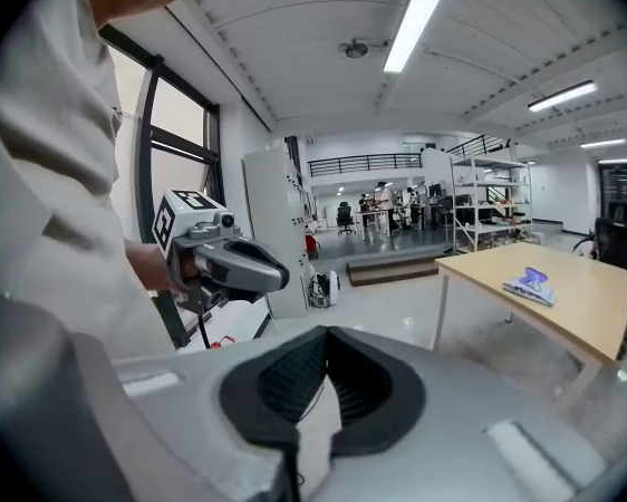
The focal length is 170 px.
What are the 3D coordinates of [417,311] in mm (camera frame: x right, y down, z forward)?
(1176, 709, 1662)

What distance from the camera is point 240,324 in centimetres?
151.2

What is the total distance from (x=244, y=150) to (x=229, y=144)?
19.0 cm

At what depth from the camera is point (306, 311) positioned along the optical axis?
6.492ft

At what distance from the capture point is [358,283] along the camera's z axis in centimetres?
255.1

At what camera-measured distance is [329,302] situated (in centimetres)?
207.5

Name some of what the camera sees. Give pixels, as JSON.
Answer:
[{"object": "pack", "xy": [532, 286]}]

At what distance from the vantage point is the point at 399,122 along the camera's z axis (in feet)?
7.906

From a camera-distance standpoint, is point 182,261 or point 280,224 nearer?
point 182,261

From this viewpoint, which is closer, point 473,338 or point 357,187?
point 473,338

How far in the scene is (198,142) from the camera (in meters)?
1.526

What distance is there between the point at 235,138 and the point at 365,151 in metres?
4.186

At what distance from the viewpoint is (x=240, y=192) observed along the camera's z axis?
67.73 inches

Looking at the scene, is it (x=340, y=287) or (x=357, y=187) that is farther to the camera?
(x=357, y=187)

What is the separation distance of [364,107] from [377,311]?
329.9cm

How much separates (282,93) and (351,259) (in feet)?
9.789

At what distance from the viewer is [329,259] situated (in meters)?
3.169

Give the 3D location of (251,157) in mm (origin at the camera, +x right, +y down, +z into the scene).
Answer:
(-670, -977, 1600)
